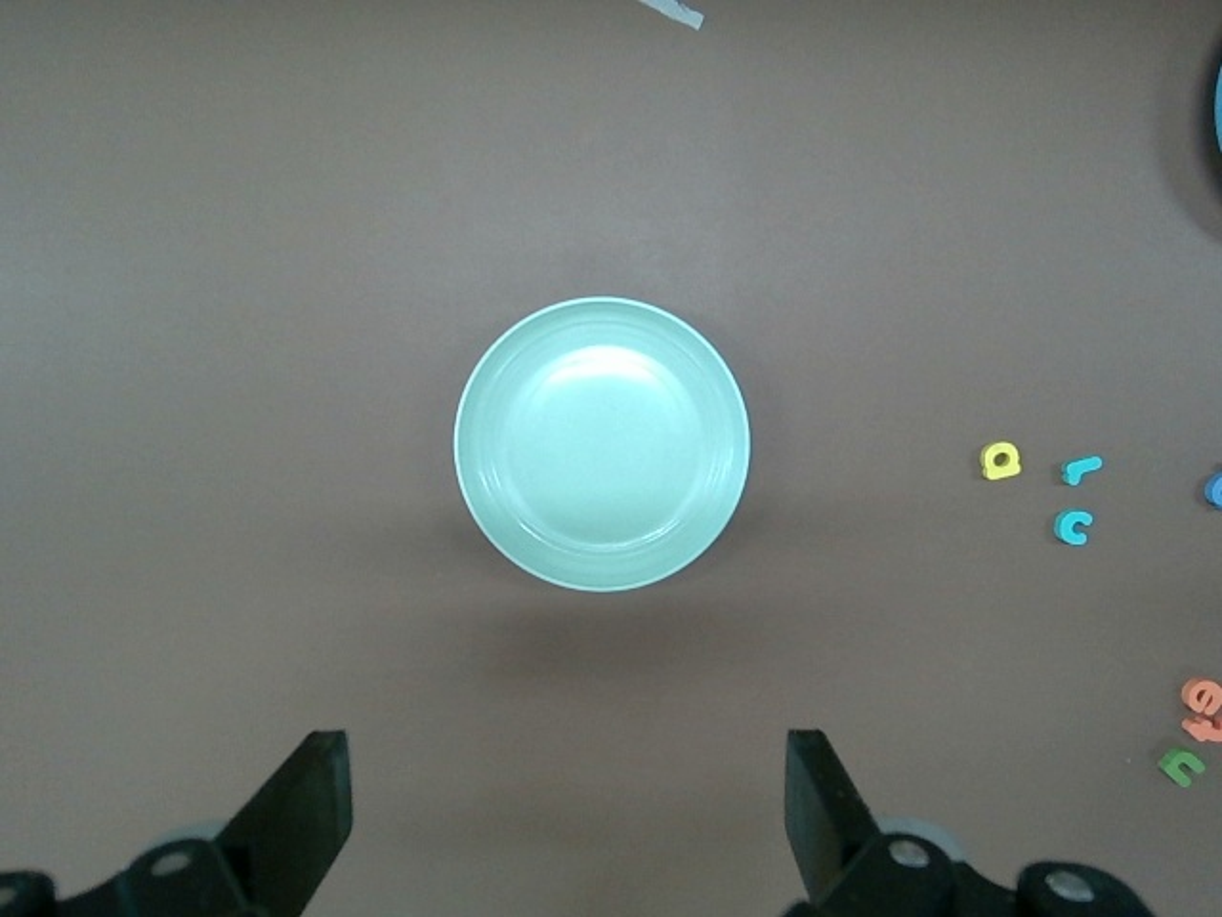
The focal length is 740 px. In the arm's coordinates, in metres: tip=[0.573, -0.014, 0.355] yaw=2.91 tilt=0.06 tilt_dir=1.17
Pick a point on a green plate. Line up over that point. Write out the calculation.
Green plate: pixel (604, 438)
Where the gripper would land: (607, 479)
Gap right in the image ≈ -0.003 m
Gap up in the image ≈ 0.028 m
Image right, in the arm's axes = (cos(yaw), sin(yaw)) = (cos(2.91), sin(2.91)) = (-0.973, 0.230)
Image up, in the arm's axes = (-sin(yaw), cos(yaw)) = (-0.230, -0.973)
Move = gap right * image right + gap up * image up = -0.003 * (-0.973, 0.230) + 0.028 * (-0.230, -0.973) = (-0.004, -0.028) m
New position = tip + move = (0.573, -0.014) + (-0.004, -0.028) = (0.569, -0.042) m
Length of the move = sqrt((-0.004)^2 + (-0.028)^2) = 0.028 m
Already lined up (within 0.02 m)? 0.028 >= 0.02, so no
